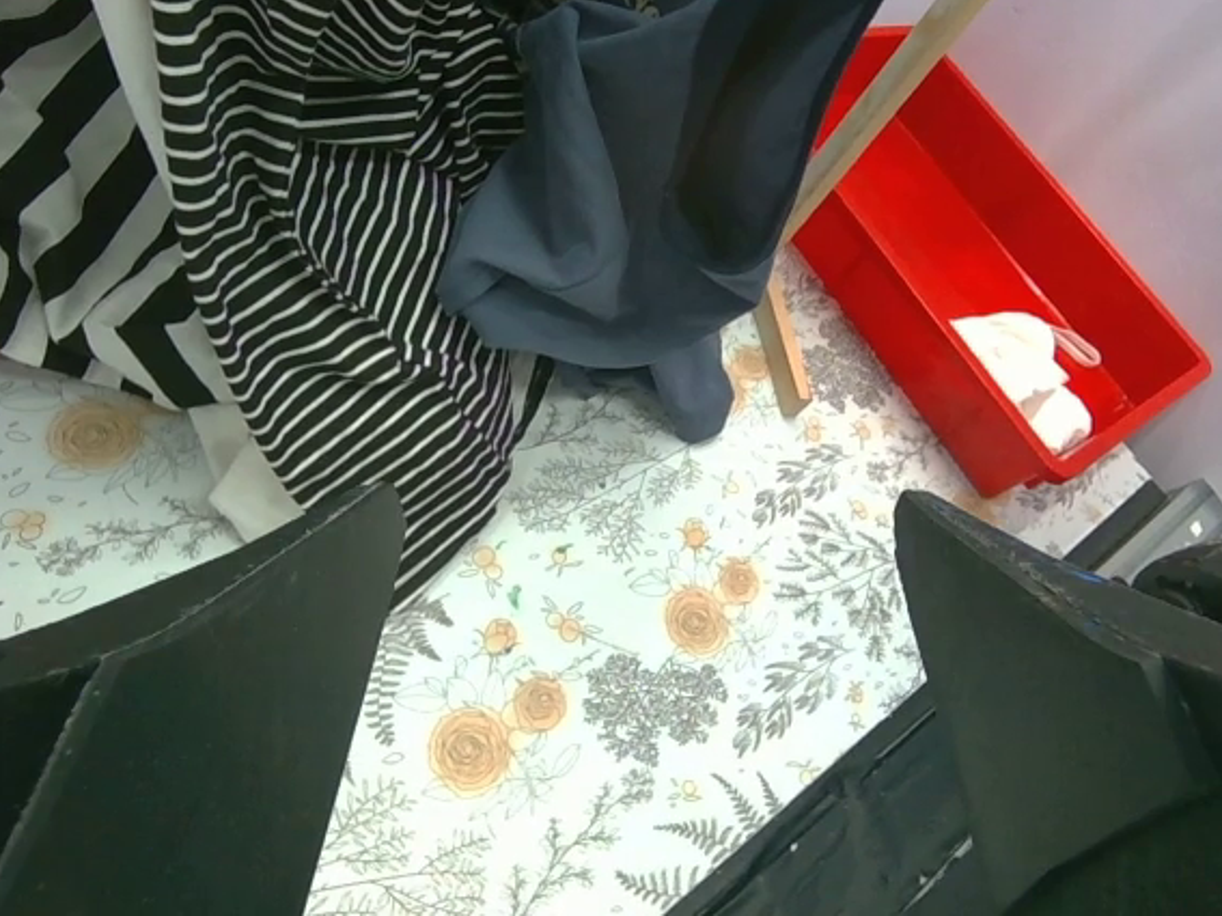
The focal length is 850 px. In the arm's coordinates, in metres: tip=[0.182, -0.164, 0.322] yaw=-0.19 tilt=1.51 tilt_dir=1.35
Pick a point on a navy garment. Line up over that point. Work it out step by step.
Navy garment: at (671, 164)
Going straight down, the gripper lands at: (362, 810)
Offset right in the image ≈ 0.063 m
Offset up in the image ≈ 0.260 m
Image right, in the arm's axes = (cos(yaw), sin(yaw)) = (cos(-0.19), sin(-0.19)) = (0.982, -0.189)
Image up, in the arm's axes = (-sin(yaw), cos(yaw)) = (0.189, 0.982)
Move = offset right · image right + offset up · image up = 0.063 · (0.982, -0.189) + 0.260 · (0.189, 0.982) = (0.111, 0.243) m
Goal = tip + move = (0.182, -0.164) + (0.111, 0.243) = (0.293, 0.079) m
Length of the move = √(0.111² + 0.243²) = 0.267 m
Already lined up (within 0.02 m)? 0.267 ≥ 0.02, so no
